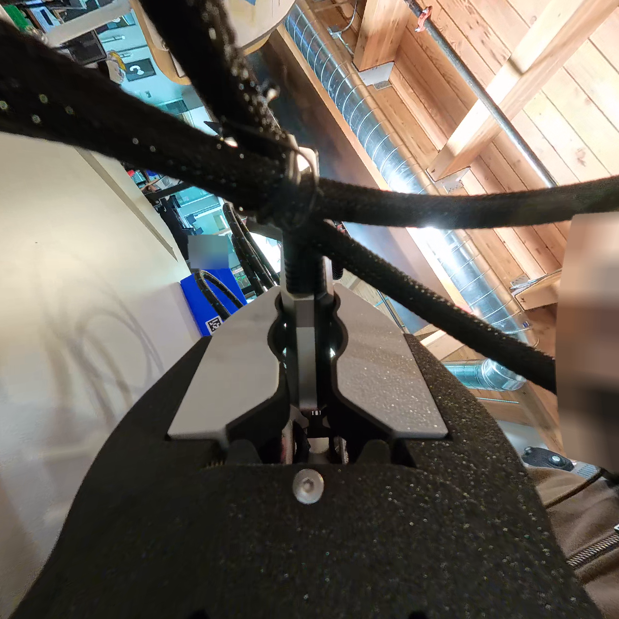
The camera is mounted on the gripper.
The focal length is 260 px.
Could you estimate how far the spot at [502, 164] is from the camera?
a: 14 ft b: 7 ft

b: 7 ft

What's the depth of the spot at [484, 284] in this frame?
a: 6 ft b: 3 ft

a: 6 ft

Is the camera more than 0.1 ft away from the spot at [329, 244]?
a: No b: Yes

b: Yes

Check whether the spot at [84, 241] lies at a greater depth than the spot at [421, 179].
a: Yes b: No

b: No

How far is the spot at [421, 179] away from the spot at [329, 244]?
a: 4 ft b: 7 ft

b: 7 ft

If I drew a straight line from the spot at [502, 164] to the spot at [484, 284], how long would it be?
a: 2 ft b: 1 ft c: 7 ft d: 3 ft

d: 3 ft

